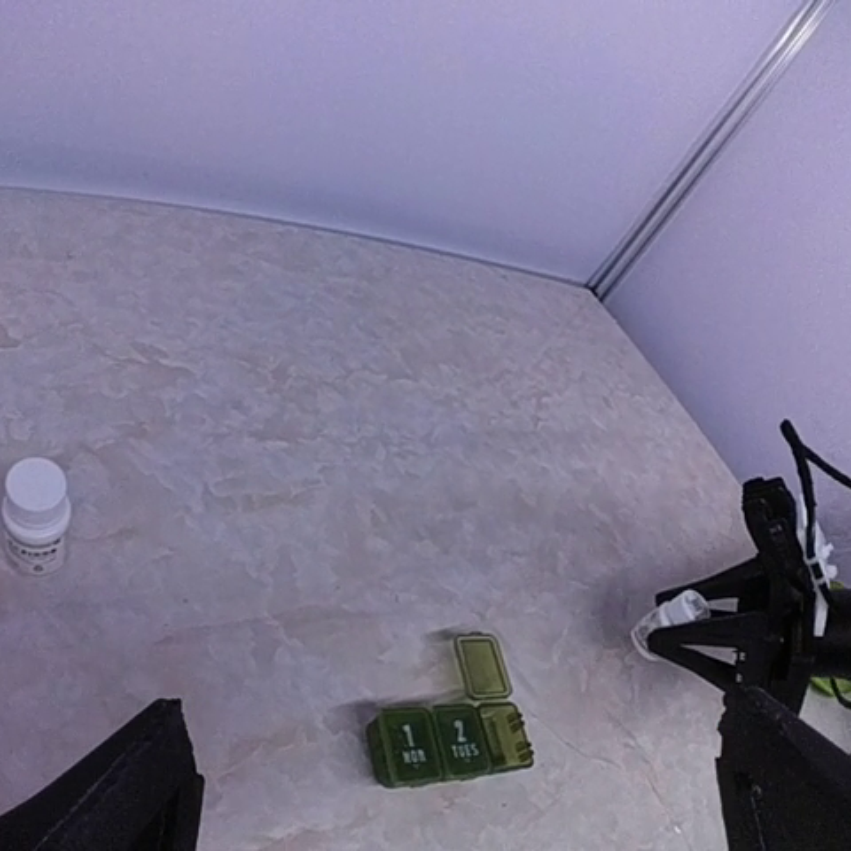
Query: From the camera's perspective, if the gripper moves sideways to knock the small white bottle at column 34, row 506 aside, is the gripper side closest to the small white bottle at column 34, row 506 its right or left?
a) right
b) left
Result: b) left
Query: Does a push to the left in the image carry the lid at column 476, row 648 away from or toward the small white bottle at column 34, row 506?
a) away from
b) toward
Result: b) toward
